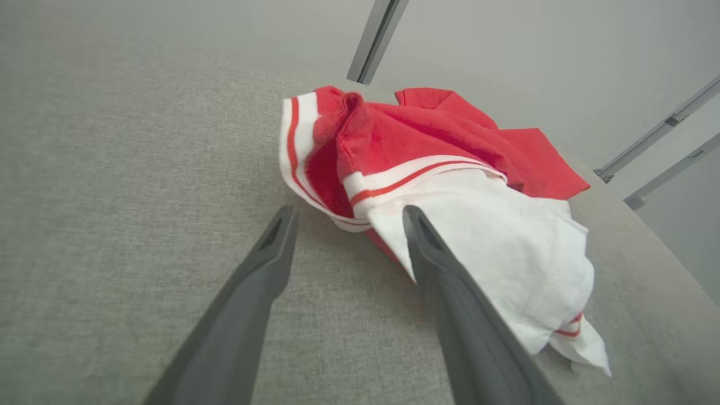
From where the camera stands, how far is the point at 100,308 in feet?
0.356

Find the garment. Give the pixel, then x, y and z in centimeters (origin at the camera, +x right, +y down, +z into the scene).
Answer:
(427, 185), at (4.1, -0.5, 16.5)

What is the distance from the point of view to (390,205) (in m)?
0.146

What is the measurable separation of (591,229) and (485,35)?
50.7 centimetres

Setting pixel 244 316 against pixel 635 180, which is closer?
pixel 244 316

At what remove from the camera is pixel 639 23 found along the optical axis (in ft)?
2.091

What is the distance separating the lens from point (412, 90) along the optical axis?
0.320 m

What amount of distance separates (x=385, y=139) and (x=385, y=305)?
9.8 cm

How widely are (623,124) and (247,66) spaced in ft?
3.777

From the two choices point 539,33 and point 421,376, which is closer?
point 421,376

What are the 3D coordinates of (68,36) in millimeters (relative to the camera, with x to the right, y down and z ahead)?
(-243, -133, 215)

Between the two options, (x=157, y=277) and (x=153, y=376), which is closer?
(x=153, y=376)

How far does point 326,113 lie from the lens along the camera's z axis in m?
0.143

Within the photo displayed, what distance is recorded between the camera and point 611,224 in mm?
354

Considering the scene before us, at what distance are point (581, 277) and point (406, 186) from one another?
3.93 inches

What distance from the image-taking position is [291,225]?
0.308 feet

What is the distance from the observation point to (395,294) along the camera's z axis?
0.163 meters

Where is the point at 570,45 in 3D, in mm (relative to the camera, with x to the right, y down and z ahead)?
(524, -371, 661)
